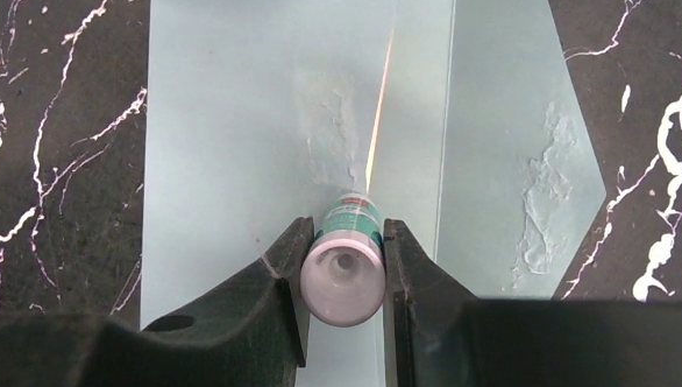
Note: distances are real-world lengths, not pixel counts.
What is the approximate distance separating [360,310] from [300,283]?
0.050 feet

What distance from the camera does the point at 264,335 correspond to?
0.081 metres

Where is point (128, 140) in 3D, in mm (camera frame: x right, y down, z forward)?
(-79, -20, 192)

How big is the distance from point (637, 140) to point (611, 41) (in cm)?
3.9

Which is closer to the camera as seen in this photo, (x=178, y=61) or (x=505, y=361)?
(x=505, y=361)

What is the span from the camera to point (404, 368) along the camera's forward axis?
0.261 feet

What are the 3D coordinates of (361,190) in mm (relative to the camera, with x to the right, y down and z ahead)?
(8, -1, 189)

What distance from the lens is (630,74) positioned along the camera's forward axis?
18.1cm

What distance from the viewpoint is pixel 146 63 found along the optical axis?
0.620 feet

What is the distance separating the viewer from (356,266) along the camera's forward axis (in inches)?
4.77

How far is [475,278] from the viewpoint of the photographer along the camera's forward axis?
0.624 ft

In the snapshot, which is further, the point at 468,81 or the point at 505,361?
the point at 468,81

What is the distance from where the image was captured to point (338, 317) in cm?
12.0

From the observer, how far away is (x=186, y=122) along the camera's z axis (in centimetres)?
18.9

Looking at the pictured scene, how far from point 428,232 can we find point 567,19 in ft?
0.312

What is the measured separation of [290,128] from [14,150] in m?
0.104

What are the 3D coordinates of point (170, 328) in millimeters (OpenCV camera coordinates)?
(-24, 19, 73)

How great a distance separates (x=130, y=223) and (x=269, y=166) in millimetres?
57

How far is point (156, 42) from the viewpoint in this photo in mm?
187

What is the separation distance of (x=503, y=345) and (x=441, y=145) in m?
0.156
